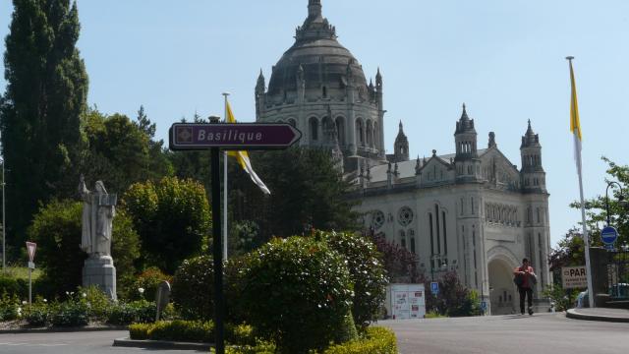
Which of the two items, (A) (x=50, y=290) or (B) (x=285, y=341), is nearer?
(B) (x=285, y=341)

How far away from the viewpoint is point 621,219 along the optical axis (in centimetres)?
5200

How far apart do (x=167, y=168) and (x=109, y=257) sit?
38.6m

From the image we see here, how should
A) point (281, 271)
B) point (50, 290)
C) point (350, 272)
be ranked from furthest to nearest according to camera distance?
point (50, 290) → point (350, 272) → point (281, 271)

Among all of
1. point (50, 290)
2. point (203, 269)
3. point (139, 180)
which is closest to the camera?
point (203, 269)

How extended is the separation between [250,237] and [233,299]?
55.2 meters

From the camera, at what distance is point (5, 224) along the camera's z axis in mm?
58500

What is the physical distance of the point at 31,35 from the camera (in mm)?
57344

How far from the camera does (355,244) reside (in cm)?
1867

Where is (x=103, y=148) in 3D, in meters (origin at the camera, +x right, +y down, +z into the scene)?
(-14.14, -1.88, 73.31)

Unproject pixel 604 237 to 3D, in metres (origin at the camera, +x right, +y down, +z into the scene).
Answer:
(8.27, 1.72, 31.11)

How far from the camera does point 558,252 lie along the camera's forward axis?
223 ft

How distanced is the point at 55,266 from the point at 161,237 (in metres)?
11.1

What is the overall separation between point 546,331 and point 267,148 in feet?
40.7

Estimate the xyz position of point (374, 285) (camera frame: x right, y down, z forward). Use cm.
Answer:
(102, 183, 1838)

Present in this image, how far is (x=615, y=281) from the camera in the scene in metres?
32.4

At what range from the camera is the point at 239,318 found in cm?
2225

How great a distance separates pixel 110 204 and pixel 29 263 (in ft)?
12.9

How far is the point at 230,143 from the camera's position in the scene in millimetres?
11484

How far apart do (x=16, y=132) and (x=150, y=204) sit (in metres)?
9.51

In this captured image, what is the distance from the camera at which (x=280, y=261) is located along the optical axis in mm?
14969

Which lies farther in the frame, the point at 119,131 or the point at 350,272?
the point at 119,131

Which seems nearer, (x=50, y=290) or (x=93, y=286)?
(x=93, y=286)
